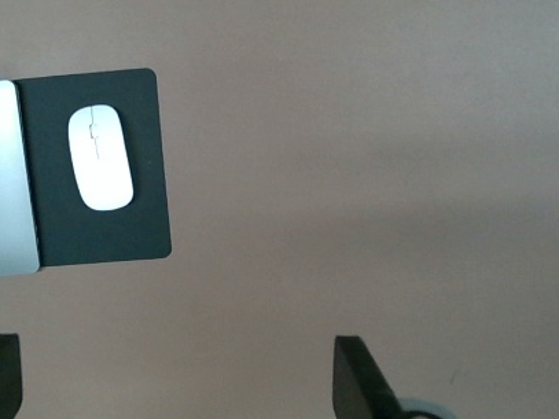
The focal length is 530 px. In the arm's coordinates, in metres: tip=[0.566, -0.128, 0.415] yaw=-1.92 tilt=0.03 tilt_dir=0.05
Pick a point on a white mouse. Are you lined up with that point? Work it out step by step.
White mouse: pixel (100, 164)
Where the gripper would land: (206, 195)
Gap right in the image: about -0.112 m
Gap up in the image: about 0.038 m
Image right, in the arm's axes = (cos(yaw), sin(yaw)) = (cos(-1.92), sin(-1.92)) = (-0.342, -0.940)
Image up, in the arm's axes = (-sin(yaw), cos(yaw)) = (0.940, -0.342)
Move = gap right * image right + gap up * image up = -0.112 * (-0.342, -0.940) + 0.038 * (0.940, -0.342) = (0.074, 0.092) m
Goal = tip + move = (0.566, -0.128) + (0.074, 0.092) = (0.640, -0.036) m
Distance to move = sqrt(0.074^2 + 0.092^2) = 0.118 m
Lined up (within 0.02 m)? 0.118 >= 0.02, so no
